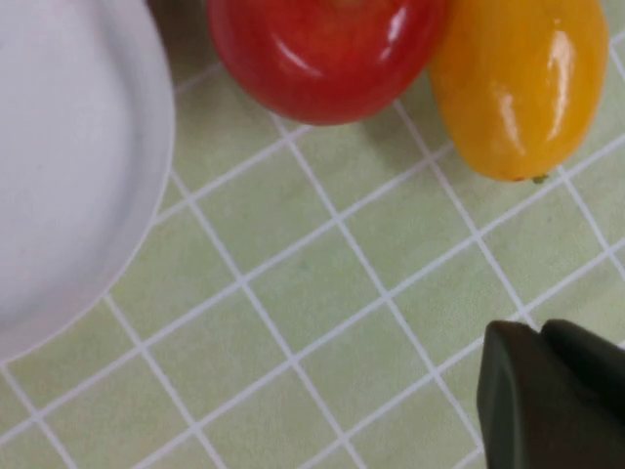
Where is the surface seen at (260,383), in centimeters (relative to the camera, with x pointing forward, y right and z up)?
(24.3, -2.0, -5.8)

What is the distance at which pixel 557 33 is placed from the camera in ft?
0.624

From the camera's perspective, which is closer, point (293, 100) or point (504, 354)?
point (504, 354)

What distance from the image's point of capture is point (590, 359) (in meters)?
0.094

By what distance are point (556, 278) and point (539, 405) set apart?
0.190 m

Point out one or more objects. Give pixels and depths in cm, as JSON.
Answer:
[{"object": "apple", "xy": [321, 54], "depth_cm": 18.9}]

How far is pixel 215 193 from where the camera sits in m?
0.241

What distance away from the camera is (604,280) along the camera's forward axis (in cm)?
25.7

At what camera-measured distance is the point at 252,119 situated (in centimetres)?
24.2

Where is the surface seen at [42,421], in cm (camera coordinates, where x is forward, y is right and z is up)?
(23.4, -10.5, -7.1)

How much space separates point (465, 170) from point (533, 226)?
0.038 metres

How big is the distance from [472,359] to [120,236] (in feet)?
0.501

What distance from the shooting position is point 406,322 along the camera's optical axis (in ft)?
0.816

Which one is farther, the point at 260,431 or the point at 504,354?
the point at 260,431

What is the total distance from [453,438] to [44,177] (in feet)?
0.648

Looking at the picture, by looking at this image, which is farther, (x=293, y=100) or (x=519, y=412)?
(x=293, y=100)

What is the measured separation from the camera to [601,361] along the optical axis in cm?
9.3

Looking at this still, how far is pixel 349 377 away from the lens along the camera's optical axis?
0.246m
